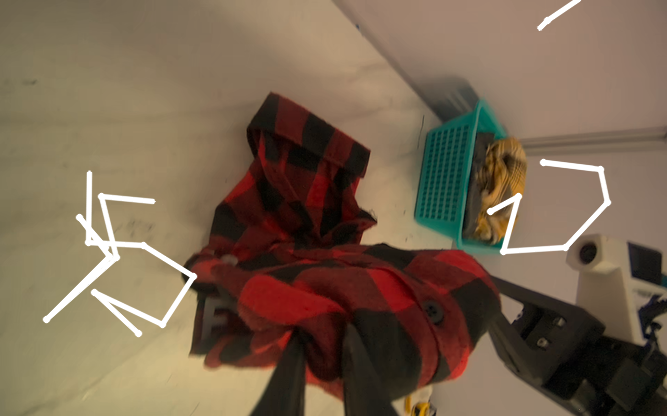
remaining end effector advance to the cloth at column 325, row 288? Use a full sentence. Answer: The remaining forward travel before the fingers are even with the cloth at column 325, row 288 is 1.4 centimeters.
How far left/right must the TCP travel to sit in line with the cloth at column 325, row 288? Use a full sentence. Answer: Measured sideways from the fingers, the position of the cloth at column 325, row 288 is 0.1 centimeters left.
